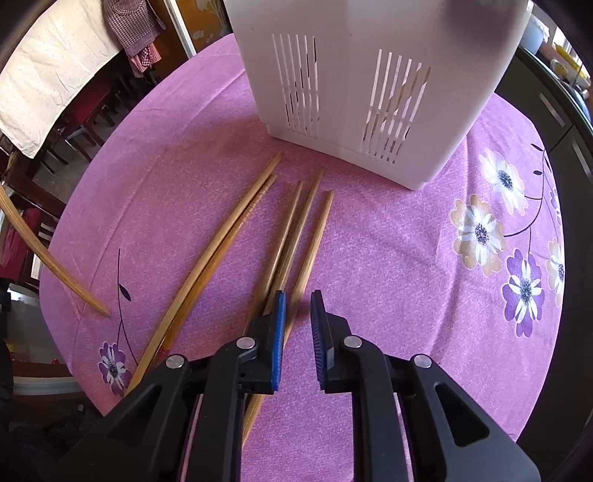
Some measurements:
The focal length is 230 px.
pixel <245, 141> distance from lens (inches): 6.9
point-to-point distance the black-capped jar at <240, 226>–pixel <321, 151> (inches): not in view
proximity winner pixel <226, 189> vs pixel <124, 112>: pixel <226, 189>
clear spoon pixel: not in this picture
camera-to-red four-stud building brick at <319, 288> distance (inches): no red four-stud building brick visible
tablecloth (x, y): <389, 260>
